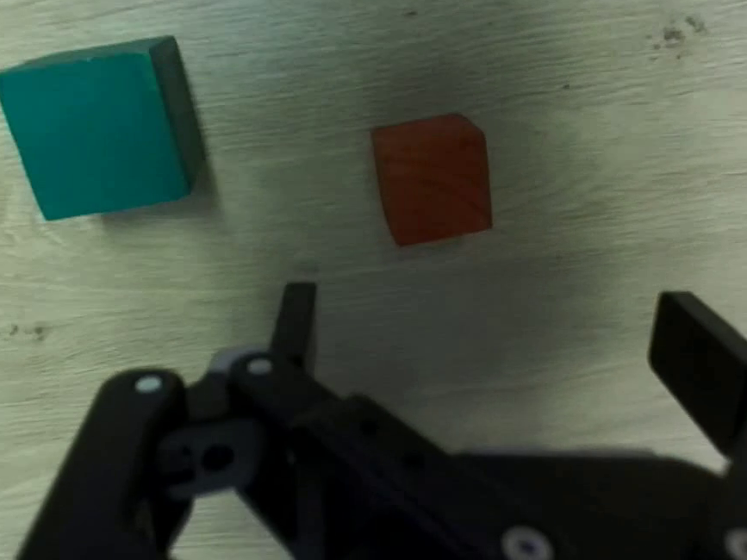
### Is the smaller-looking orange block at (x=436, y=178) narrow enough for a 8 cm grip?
yes

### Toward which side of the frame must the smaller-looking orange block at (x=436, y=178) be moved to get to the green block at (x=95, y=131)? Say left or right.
left

